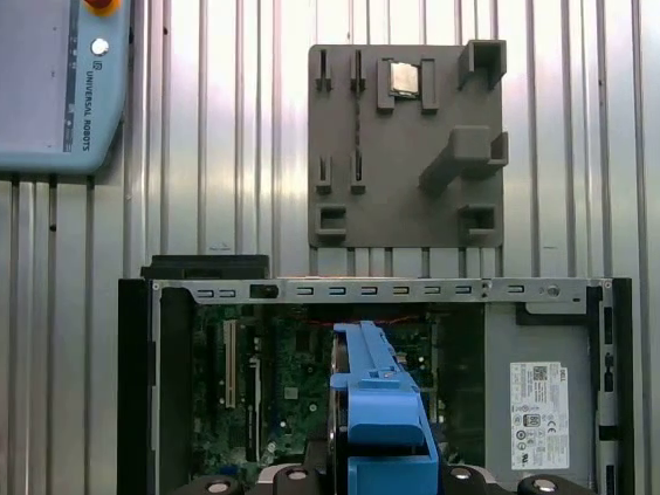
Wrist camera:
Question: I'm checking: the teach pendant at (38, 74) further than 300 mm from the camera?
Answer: yes

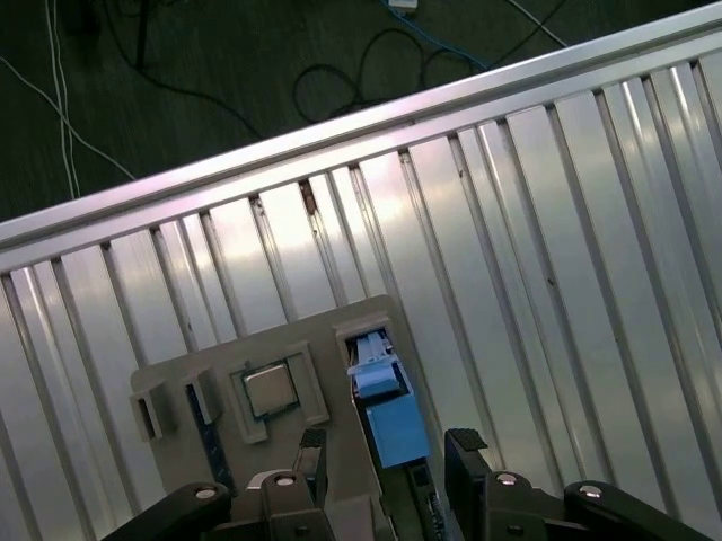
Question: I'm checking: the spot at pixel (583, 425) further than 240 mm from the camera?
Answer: yes

